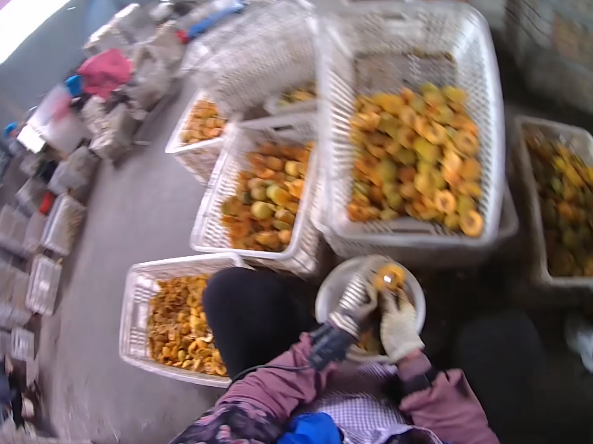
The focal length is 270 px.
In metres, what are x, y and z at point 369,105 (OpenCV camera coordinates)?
(0.196, -0.320, 0.653)

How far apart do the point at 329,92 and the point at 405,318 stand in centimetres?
45.1

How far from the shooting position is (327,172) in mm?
534

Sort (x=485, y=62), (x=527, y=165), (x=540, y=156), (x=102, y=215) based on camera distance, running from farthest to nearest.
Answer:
1. (x=102, y=215)
2. (x=540, y=156)
3. (x=527, y=165)
4. (x=485, y=62)

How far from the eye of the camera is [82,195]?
1964 mm

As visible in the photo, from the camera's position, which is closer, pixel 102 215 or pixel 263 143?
pixel 263 143

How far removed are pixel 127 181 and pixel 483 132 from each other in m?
2.167

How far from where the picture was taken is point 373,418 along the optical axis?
0.308 metres

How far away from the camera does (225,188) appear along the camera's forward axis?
0.901 metres

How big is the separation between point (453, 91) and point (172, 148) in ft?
3.595

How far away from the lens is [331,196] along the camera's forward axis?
0.542 metres

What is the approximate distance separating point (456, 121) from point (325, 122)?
12.98 inches

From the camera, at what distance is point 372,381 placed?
399 millimetres

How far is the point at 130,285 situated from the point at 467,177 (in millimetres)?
1071

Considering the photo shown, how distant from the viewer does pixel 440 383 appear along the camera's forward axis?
0.291 meters

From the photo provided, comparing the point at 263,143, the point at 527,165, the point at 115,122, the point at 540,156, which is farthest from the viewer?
the point at 115,122

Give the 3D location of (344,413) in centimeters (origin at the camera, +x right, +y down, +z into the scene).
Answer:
(7.0, 29.3, 32.1)

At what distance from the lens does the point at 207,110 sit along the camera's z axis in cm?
114.6

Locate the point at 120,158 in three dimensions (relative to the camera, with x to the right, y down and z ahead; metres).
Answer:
(-1.522, -0.547, 1.875)

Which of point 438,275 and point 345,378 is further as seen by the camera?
point 438,275

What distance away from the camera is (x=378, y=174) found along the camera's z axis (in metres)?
0.658

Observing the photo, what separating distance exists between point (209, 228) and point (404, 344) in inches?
26.67
